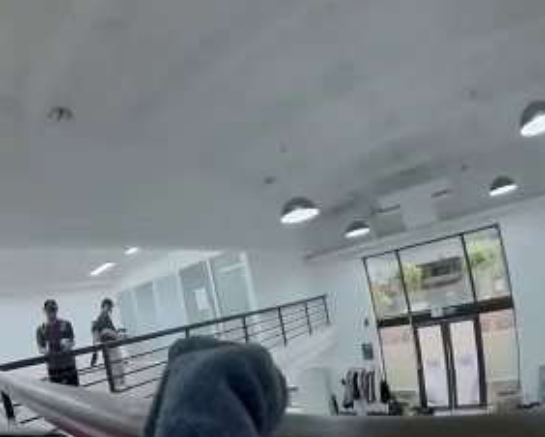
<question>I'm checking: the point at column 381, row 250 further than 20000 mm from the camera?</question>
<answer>Nope</answer>
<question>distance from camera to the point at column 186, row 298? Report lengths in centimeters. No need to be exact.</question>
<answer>627</answer>
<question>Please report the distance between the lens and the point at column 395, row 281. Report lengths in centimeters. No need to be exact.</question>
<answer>730</answer>
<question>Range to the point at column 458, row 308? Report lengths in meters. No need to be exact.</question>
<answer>6.40</answer>
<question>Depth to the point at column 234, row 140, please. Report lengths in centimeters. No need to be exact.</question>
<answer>415</answer>
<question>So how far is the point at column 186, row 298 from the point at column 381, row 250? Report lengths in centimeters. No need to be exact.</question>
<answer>510</answer>
